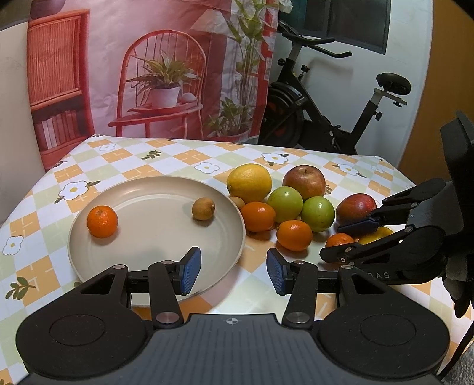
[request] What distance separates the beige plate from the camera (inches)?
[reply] 9.8 in
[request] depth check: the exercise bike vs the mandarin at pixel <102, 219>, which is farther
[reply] the exercise bike
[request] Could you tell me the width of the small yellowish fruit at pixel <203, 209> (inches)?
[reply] 1.1 in
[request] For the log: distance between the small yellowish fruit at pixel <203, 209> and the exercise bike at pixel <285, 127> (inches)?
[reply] 50.1 in
